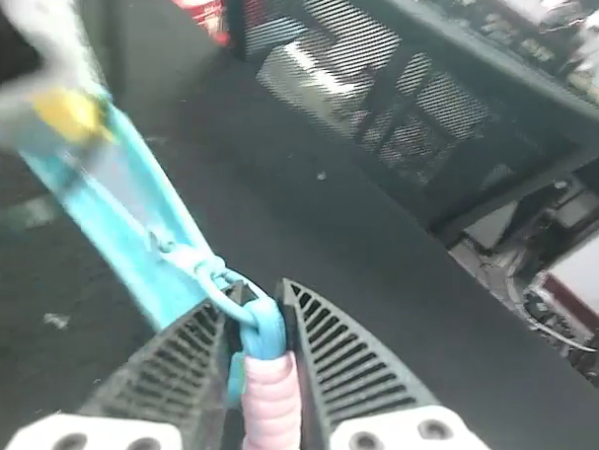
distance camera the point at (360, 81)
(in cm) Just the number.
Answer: 50.8
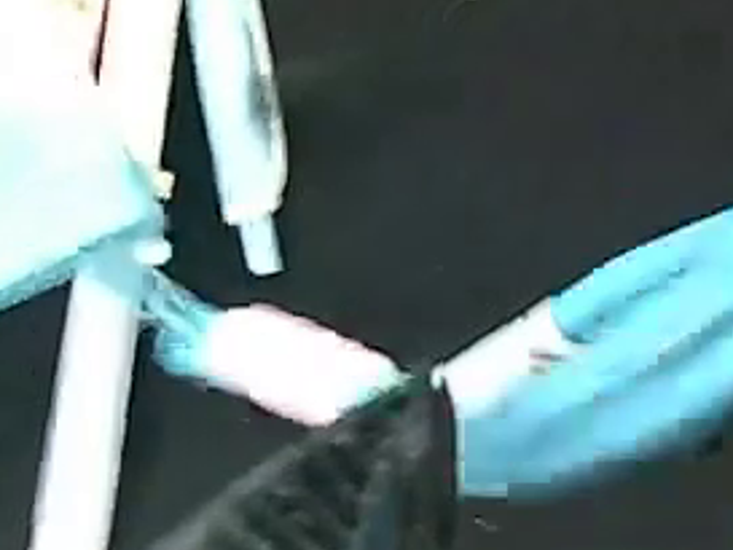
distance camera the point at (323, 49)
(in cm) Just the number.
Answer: 25.1
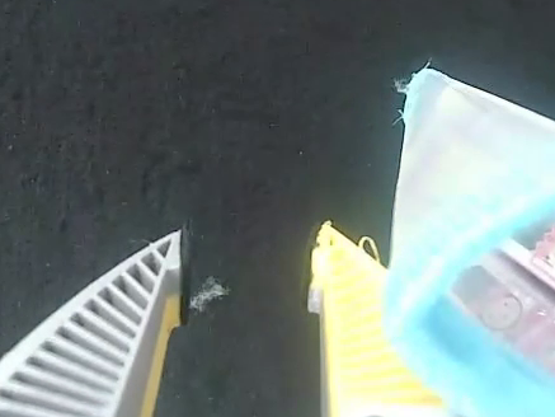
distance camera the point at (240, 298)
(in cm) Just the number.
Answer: 24.5
